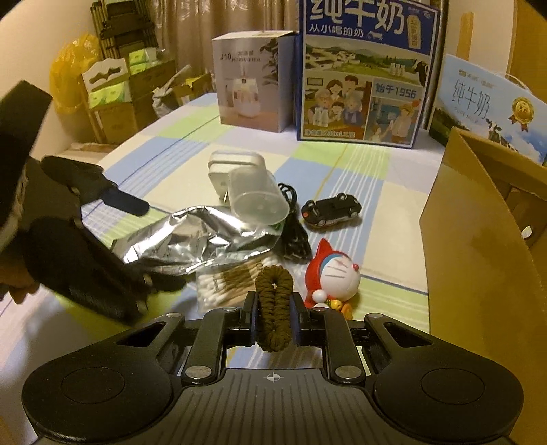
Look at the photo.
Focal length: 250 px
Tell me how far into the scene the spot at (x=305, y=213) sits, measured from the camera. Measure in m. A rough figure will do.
Looks like 0.27 m.
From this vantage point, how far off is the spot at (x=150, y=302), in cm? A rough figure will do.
Its depth is about 21 cm.
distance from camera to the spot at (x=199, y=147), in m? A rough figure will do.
0.41 m or so.
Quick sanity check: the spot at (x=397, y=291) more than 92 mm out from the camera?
Yes
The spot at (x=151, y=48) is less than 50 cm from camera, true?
No
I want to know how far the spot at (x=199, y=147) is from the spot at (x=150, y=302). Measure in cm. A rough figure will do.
Close to 29 cm.
